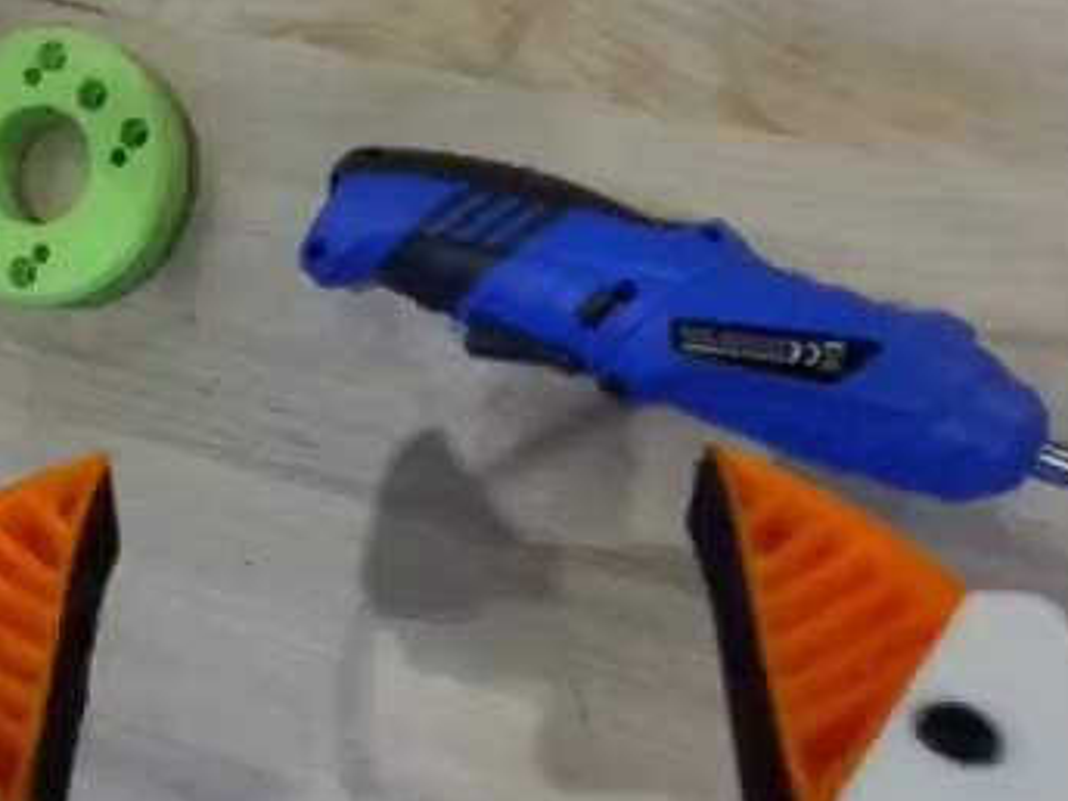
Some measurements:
the screwdriver at 628,299–the green disc at 54,76 distance (centimetres) = 19
the screwdriver at 628,299 grasp width (centimetres) = 5
depth of the green disc at 54,76 (centimetres) = 36
length (the screwdriver at 628,299) (centimetres) = 19
